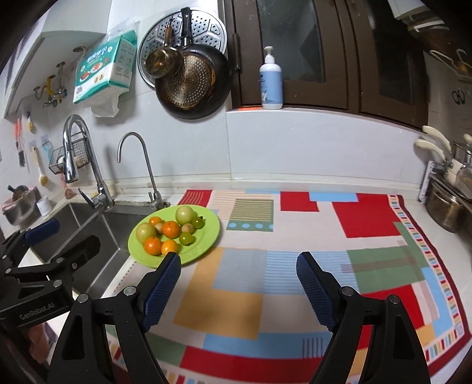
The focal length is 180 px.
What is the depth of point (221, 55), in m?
0.350
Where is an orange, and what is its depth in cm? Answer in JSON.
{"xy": [171, 229], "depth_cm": 37.2}
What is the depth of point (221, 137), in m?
0.492
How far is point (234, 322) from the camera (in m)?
0.221
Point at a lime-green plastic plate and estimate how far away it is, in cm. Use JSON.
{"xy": [205, 236], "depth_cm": 37.6}
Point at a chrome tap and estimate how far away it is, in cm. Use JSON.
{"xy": [103, 198], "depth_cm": 54.8}
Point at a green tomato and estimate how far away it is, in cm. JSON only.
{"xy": [185, 237], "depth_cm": 35.7}
